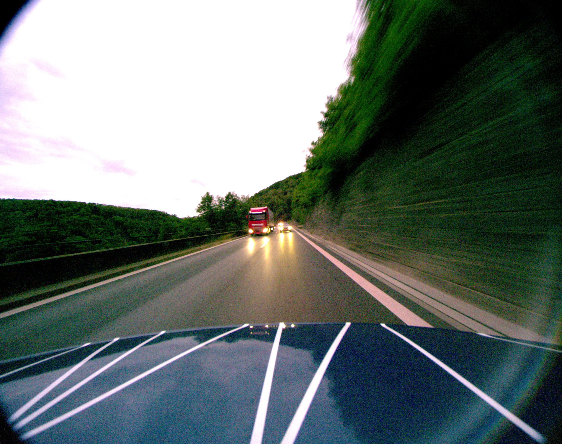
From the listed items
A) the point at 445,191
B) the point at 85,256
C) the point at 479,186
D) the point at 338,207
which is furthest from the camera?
the point at 338,207

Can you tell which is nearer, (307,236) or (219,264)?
(219,264)

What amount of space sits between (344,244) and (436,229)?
6272mm

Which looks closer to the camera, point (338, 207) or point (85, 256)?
point (85, 256)

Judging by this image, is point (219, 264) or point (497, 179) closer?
point (497, 179)

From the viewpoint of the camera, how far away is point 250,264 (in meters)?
8.22

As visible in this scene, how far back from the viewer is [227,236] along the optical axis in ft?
68.7

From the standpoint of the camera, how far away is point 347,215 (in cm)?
1100

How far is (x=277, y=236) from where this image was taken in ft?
76.4

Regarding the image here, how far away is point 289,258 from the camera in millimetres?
9206

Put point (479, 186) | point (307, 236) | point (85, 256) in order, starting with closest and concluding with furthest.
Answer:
1. point (479, 186)
2. point (85, 256)
3. point (307, 236)

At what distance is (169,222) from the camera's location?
247ft

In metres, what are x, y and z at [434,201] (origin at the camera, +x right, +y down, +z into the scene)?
(3.50, -0.52, 4.53)

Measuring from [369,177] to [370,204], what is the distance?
1.51 metres

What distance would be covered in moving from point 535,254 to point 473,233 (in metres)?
0.92

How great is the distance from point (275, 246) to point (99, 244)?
371 inches

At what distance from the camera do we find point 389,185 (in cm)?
689

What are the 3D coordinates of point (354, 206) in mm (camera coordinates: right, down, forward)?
(3696, -923, 10069)

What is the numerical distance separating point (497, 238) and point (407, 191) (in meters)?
2.91

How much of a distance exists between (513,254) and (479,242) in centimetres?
54

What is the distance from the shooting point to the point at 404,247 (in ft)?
17.1

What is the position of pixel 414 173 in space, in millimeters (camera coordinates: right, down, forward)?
(3746, -1433, 5576)

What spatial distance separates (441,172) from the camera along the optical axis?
14.9ft
